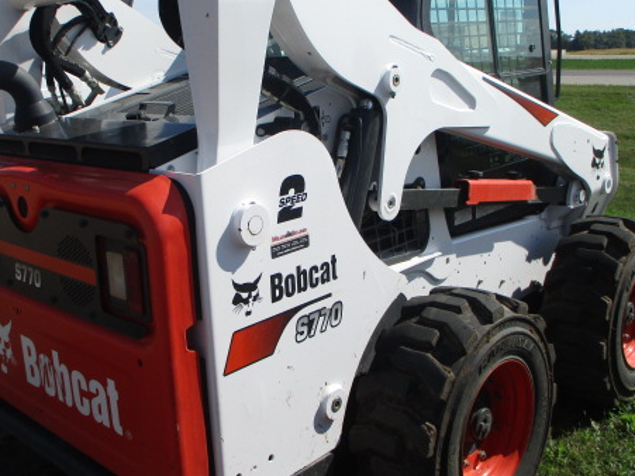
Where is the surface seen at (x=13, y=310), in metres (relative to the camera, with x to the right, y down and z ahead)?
(-1.12, 0.27, 2.83)

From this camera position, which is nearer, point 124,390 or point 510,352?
point 124,390

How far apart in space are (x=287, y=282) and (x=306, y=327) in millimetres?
189

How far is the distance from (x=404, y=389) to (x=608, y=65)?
4324 cm

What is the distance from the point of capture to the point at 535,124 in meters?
3.77

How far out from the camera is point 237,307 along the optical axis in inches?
90.5

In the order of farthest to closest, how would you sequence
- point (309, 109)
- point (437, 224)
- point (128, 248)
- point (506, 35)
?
point (506, 35) → point (437, 224) → point (309, 109) → point (128, 248)

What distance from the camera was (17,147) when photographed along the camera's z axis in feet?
9.29

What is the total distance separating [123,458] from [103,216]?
2.61ft

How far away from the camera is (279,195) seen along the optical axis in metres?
2.39

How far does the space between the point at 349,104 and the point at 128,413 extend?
1351 mm

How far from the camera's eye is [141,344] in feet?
7.51

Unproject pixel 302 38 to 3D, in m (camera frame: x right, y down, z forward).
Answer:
(-0.05, -0.66, 2.57)

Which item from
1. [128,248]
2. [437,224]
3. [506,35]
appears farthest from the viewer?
[506,35]

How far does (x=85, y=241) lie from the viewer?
2.41 m

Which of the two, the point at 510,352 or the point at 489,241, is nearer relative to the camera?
the point at 510,352

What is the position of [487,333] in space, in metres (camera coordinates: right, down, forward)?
(0.60, 0.33, 2.81)

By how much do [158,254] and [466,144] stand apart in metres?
1.90

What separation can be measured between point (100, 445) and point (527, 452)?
66.4 inches

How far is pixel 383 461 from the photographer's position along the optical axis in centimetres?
269

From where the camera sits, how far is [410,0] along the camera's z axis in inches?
138

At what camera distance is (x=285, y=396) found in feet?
8.21
